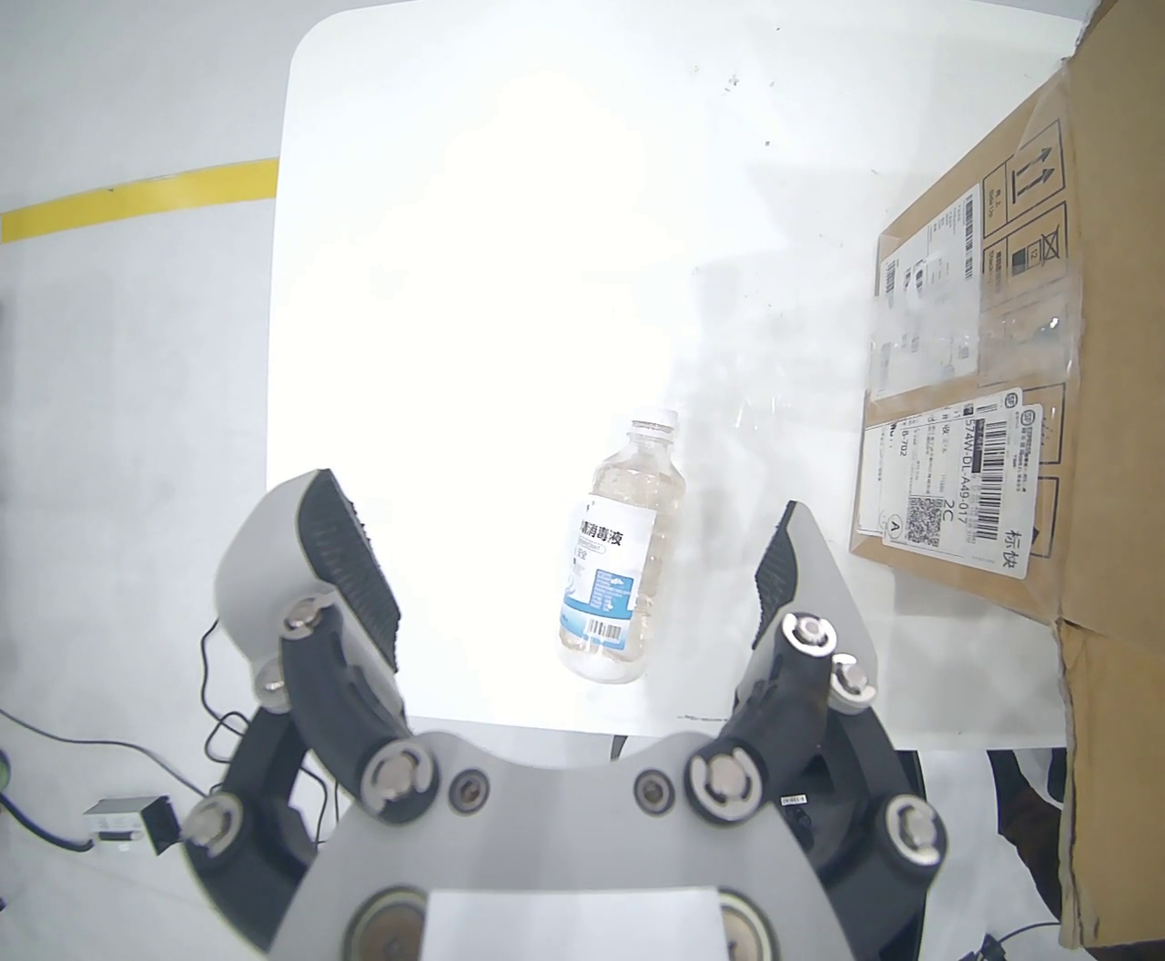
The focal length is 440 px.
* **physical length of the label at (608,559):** 9.0 centimetres
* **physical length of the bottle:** 18.1 centimetres
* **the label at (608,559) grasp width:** 4.5 centimetres
